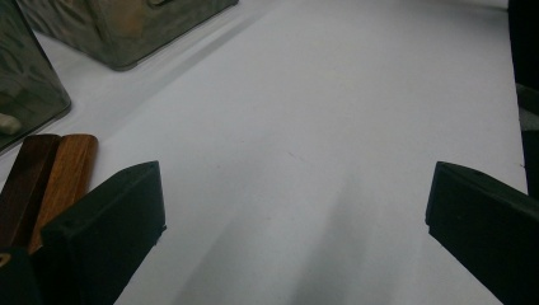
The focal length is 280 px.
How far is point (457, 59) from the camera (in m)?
0.254
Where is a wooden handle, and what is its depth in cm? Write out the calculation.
Pixel: (20, 196)
Opposite edges: (6, 183), (42, 194)
Apparent span = √((42 - 6)² + (194 - 183)²) = 38 px
Real span ≈ 1.6 cm
Distance = focal length × real span / apparent span = 280 × 1.6 / 38 = 11.8 cm
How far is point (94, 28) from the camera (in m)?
0.168
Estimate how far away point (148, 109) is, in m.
0.171
